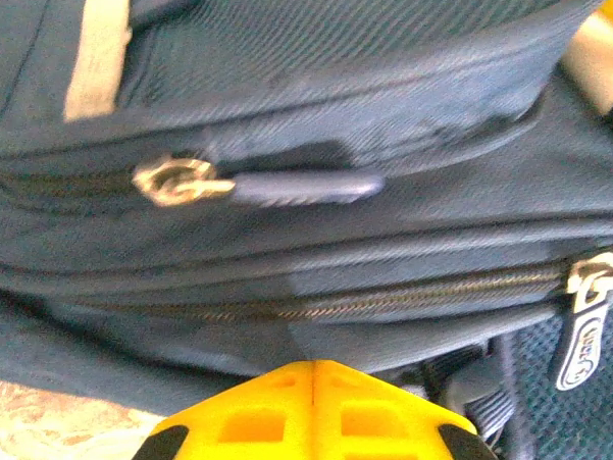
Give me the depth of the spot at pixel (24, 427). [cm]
19.2 cm.
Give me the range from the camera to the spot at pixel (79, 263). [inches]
3.7 in.
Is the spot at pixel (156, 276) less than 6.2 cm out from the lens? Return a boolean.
False
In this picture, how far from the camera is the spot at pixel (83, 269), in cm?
9.5 cm.
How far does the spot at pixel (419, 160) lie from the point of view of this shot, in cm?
9.1 cm.
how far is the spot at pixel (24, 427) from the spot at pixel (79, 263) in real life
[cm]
15.6 cm.
